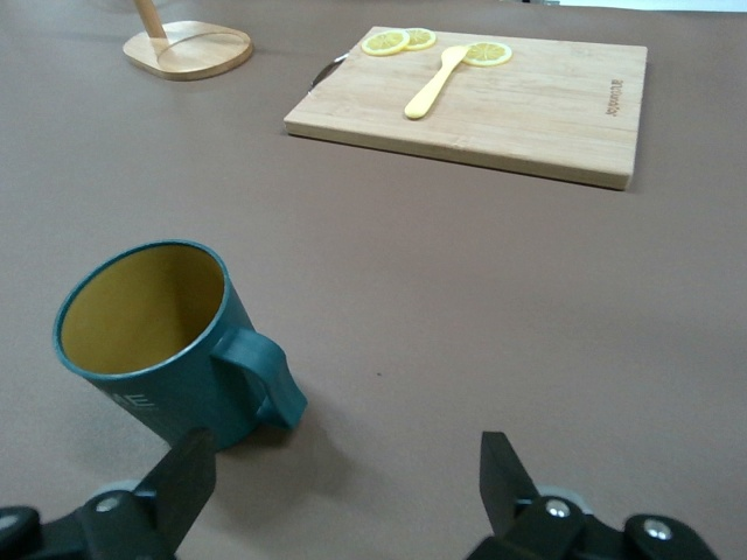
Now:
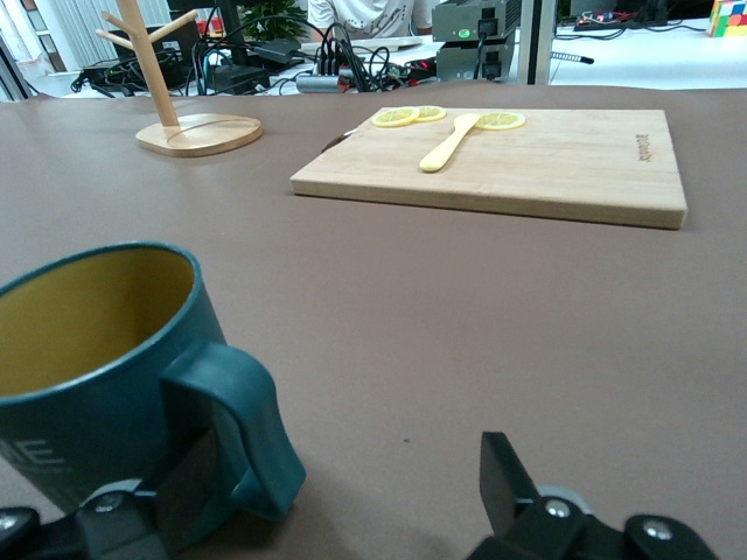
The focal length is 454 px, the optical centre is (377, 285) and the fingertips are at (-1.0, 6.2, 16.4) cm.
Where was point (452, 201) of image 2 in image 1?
[432, 152]
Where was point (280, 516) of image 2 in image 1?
[290, 428]
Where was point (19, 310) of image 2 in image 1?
[89, 301]
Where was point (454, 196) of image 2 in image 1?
[434, 148]
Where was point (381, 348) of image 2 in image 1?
[364, 298]
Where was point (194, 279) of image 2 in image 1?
[224, 280]
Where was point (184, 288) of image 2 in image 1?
[216, 282]
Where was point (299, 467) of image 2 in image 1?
[302, 398]
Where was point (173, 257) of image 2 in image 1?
[203, 255]
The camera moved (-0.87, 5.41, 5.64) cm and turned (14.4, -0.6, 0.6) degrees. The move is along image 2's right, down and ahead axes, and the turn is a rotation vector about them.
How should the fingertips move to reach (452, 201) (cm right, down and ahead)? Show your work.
In image 1: (432, 152)
Lens distortion: small
Corrected for the turn = (432, 152) rotated by (-14.4, 0.6, -0.6) degrees = (434, 269)
Disparity in y = 269 - 201 = 68 px
Pixels from centre = 269 - 285 = -16 px
Depth = (focal length * move down - pixels from centre * move ahead) / disparity = (454 * 5.41 - (-16) * 5.64) / 68 = (2456.14 - (-90.24)) / 68 = 2546.38 / 68 = 37.4 cm
Right of the camera = (x - centre x) * depth / focal length = (452 - 377) * 37.4 / 454 = 6.2 cm
Down from the camera = (y - centre y) * depth / focal length = (201 - 285) * 37.4 / 454 = -6.9 cm
From the fingertips = (right, down, depth) - fingertips = (6.2, -6.9, 37.4) - (-1.0, 6.2, 16.4) = (7.2, -13.1, 21.0) cm
Between the fingers? no
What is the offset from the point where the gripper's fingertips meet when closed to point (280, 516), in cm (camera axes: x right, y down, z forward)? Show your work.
In image 1: (290, 428)
Lens distortion: small
Corrected for the turn = (290, 428) rotated by (-14.4, 0.6, -0.6) degrees = (287, 568)
Disparity in y = 568 - 516 = 52 px
Pixels from centre = 568 - 285 = 283 px
Depth = (focal length * move down - pixels from centre * move ahead) / disparity = (454 * 5.41 - 283 * 5.64) / 52 = (2456.14 - 1596.12) / 52 = 860.02 / 52 = 16.5 cm
Right of the camera = (x - centre x) * depth / focal length = (280 - 377) * 16.5 / 454 = -3.5 cm
Down from the camera = (y - centre y) * depth / focal length = (516 - 285) * 16.5 / 454 = 8.4 cm
From the fingertips = (right, down, depth) - fingertips = (-3.5, 8.4, 16.5) - (-1.0, 6.2, 16.4) = (-2.5, 2.2, 0.1) cm
Between the fingers? no
